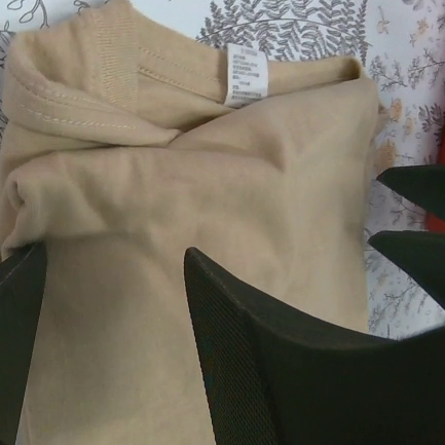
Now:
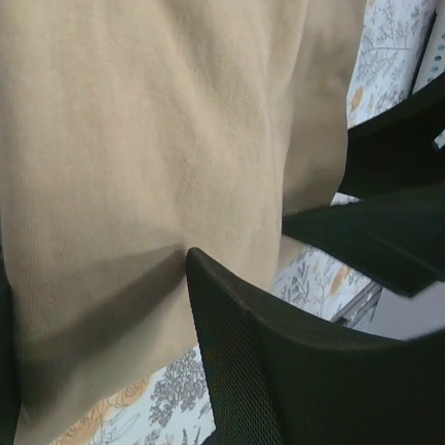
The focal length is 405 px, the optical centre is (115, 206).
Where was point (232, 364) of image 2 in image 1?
on the gripper
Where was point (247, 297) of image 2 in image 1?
on the gripper
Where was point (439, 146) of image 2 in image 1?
out of view
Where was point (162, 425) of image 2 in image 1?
out of view
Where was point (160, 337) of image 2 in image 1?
out of view
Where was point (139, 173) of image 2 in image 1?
out of view
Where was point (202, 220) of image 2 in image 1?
out of view
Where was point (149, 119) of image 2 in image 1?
out of view
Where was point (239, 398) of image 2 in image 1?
on the gripper
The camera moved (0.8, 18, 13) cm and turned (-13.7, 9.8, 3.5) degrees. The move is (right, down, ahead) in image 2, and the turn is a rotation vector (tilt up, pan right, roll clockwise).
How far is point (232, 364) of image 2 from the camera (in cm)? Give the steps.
Match in image 1: it moves with the camera, so can't triangulate
Depth: about 8.8 cm
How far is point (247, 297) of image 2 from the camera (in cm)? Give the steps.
Match in image 1: it moves with the camera, so can't triangulate
Depth: about 9.3 cm
